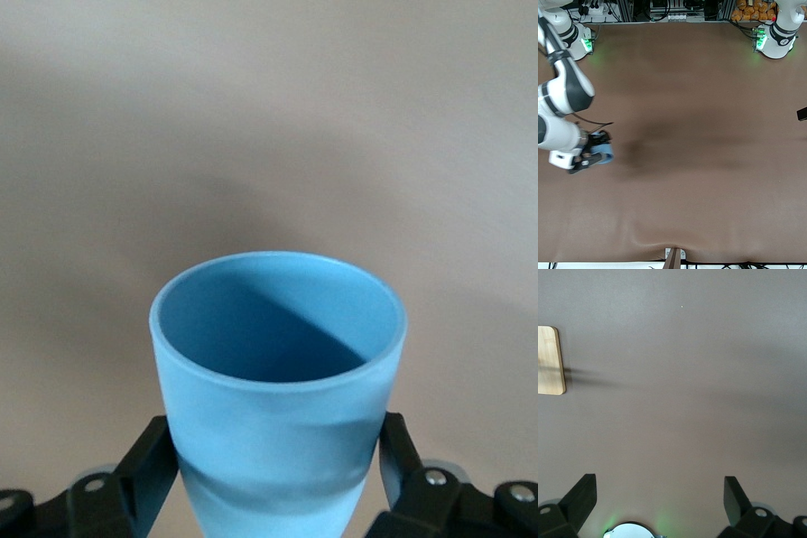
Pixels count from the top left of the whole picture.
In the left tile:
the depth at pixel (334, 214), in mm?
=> 319 millimetres
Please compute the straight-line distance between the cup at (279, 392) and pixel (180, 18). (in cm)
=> 30.8 centimetres
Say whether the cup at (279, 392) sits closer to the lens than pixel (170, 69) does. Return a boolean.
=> true
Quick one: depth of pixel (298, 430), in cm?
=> 10.9 centimetres
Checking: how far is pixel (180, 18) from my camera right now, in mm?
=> 318 millimetres
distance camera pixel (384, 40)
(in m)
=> 0.284 metres
